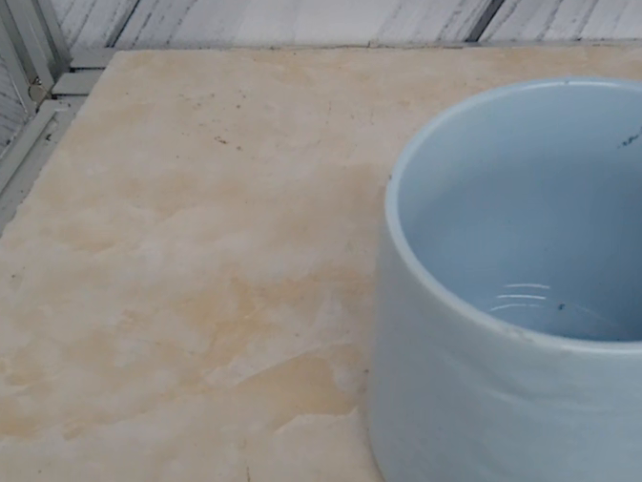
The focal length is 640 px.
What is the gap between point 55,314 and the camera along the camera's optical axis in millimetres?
261

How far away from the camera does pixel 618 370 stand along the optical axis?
4.76 inches

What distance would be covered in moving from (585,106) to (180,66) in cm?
27.7

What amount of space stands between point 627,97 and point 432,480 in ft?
0.347

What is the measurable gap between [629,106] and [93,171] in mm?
252

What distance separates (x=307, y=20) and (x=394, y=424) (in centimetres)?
28.4

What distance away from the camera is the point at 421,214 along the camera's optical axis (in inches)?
6.83

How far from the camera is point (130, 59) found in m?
0.413

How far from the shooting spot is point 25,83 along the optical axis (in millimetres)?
408

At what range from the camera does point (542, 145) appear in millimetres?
188

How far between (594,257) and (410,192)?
7.4 centimetres

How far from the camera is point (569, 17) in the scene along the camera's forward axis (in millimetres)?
382

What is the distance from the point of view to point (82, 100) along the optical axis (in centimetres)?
40.4

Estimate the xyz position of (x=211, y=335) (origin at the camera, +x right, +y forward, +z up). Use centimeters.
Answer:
(-4.2, 24.3, -3.6)

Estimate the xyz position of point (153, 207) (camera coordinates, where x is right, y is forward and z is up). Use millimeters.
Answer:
(-80, 309, 12)

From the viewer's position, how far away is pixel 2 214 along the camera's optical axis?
13.55 inches

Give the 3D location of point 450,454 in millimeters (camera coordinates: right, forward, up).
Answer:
(31, 147, -48)

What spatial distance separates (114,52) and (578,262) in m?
0.316
